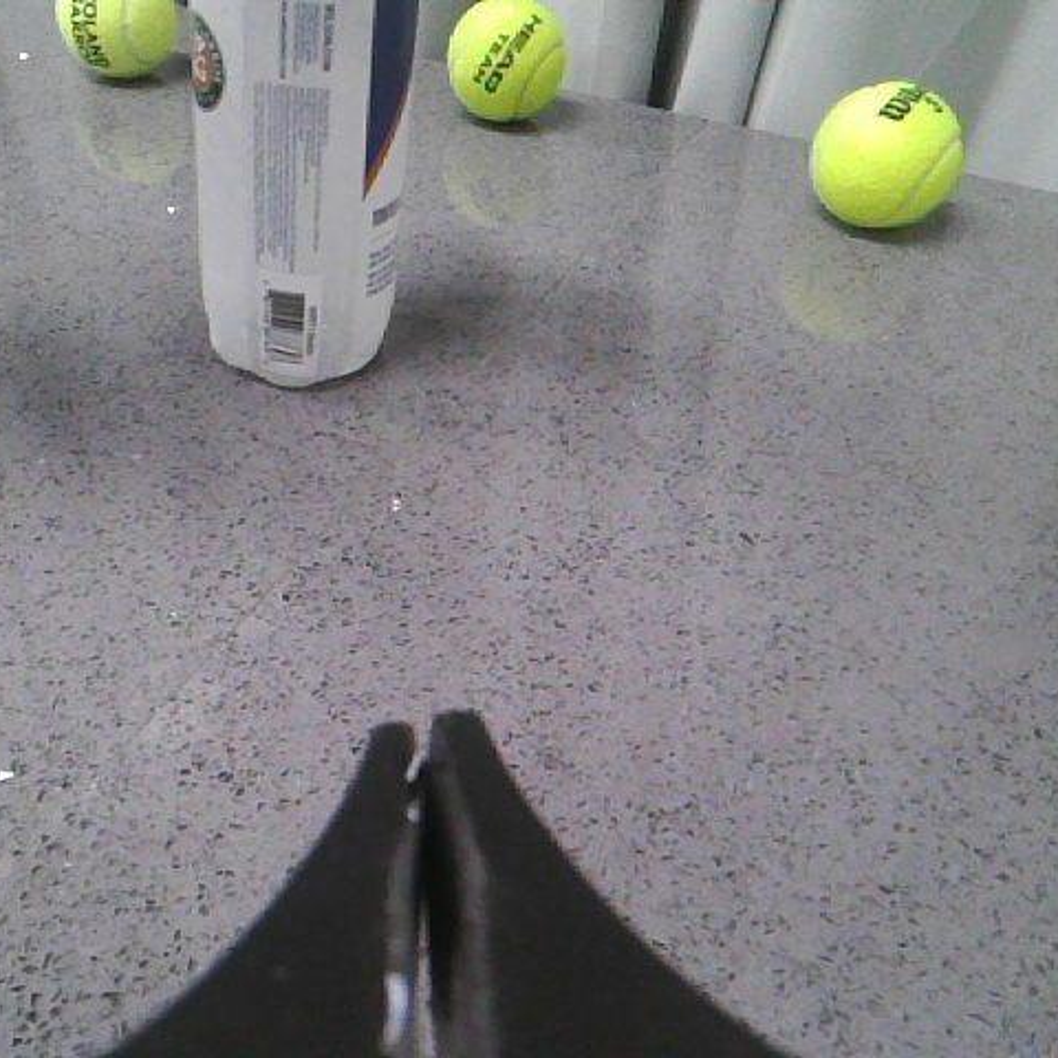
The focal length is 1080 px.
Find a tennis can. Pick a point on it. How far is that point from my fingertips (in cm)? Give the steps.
Where the fingertips would meet: at (447, 798), depth ≈ 11.7 cm
Tennis can: at (296, 186), depth ≈ 31.5 cm
Ahead = object depth - fingertip depth = 31.5 - 11.7 = 19.8 cm
Right of the fingertips ≈ -4.3 cm
Down from the fingertips ≈ -12.5 cm
Straight-line distance = sqrt(ahead^2 + right^2 + down^2) = sqrt(19.8^2 + (-4.3)^2 + (-12.5)^2) = 23.8 cm
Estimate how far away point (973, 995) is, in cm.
22.7
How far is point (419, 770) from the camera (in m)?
0.10
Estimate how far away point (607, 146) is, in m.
0.57
